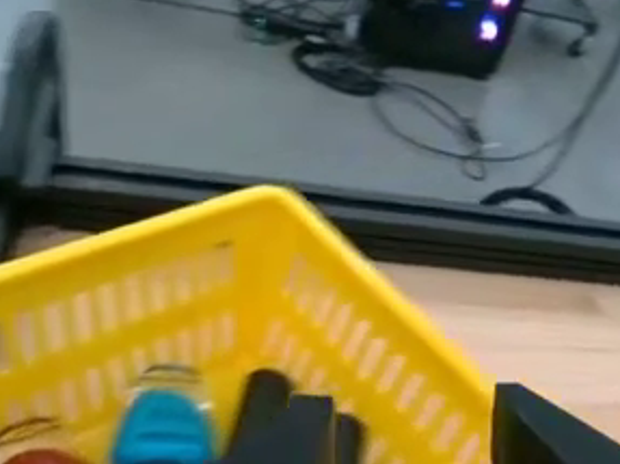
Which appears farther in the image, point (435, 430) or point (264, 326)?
point (264, 326)

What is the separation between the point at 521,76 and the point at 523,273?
2.43 metres

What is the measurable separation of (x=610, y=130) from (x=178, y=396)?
8.030 ft

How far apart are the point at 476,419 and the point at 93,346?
0.10m

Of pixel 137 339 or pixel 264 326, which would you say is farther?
pixel 264 326

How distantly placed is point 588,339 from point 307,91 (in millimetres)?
1960

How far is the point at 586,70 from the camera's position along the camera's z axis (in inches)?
106.73

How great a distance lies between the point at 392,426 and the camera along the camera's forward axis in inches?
7.05

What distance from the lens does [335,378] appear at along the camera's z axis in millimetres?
193

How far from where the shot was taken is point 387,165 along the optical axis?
192.9cm

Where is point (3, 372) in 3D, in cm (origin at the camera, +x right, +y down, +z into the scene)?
(-7.3, 3.4, 16.9)

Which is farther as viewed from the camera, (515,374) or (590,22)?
(590,22)

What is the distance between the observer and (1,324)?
16.3 cm

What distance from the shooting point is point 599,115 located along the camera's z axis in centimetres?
242.8

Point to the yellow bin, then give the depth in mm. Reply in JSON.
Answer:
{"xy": [299, 344], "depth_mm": 203}

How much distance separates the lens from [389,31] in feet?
7.82

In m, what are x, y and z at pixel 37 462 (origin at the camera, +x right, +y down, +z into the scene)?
(-0.066, 0.056, 0.168)

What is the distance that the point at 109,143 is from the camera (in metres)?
1.77
